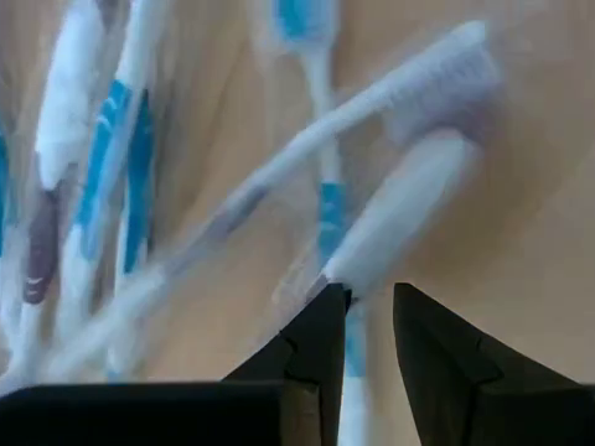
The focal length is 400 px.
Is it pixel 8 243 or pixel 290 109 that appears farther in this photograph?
pixel 8 243

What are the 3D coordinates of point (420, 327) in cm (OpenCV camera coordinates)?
(2.5, 2.1, 7.9)

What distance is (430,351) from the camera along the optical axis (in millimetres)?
74

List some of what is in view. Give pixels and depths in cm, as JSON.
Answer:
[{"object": "white handle", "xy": [394, 217], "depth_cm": 11.1}]

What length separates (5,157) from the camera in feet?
0.481

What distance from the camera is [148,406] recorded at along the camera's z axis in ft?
0.121

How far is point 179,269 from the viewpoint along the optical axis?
0.470 feet

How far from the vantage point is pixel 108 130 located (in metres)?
0.129

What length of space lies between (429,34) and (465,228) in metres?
0.052

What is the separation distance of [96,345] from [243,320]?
6.0 centimetres

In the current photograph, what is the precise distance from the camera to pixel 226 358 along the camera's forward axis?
0.151 m

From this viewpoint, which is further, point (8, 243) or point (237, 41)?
point (8, 243)

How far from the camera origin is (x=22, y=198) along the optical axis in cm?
14.7

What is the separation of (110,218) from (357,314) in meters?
0.087

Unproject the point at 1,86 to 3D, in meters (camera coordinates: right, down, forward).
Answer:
(-0.097, -0.045, 0.139)

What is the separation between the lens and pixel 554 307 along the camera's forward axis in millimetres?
106

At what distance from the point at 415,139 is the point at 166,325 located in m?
0.113

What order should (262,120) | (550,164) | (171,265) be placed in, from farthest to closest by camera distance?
1. (171,265)
2. (262,120)
3. (550,164)
